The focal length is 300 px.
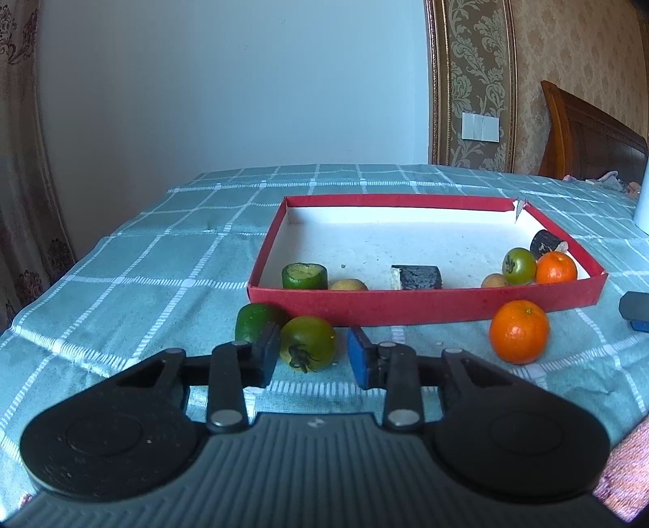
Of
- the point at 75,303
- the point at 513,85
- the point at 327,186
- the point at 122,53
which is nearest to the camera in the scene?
the point at 75,303

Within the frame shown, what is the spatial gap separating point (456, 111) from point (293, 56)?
51.8 centimetres

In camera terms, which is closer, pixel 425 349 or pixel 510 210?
pixel 425 349

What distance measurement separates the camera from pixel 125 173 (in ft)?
2.490

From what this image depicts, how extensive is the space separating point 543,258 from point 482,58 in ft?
2.938

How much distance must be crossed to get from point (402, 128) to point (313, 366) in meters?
0.870

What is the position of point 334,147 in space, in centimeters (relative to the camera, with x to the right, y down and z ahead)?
(5.5, -32.6, 85.2)

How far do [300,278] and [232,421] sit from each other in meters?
0.146

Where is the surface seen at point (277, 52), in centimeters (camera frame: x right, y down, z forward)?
(-10.7, -57.0, 69.8)

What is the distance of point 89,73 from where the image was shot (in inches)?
22.84

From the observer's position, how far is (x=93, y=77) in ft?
1.941

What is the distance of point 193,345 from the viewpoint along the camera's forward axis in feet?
0.624

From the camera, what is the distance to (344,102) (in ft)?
2.598

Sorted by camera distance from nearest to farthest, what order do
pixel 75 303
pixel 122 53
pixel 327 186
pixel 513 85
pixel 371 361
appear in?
pixel 371 361 → pixel 75 303 → pixel 327 186 → pixel 122 53 → pixel 513 85

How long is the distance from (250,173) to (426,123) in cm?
55.3

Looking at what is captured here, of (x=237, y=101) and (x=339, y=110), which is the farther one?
(x=339, y=110)

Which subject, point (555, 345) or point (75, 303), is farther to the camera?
point (75, 303)

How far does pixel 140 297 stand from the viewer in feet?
0.786

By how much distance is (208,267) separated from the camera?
0.933 feet

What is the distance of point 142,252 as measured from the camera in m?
0.319

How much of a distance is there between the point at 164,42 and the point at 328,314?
0.887 m

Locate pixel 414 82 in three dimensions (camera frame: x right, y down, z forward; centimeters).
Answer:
(30.3, -53.8, 78.0)

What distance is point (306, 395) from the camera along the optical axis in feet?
0.511
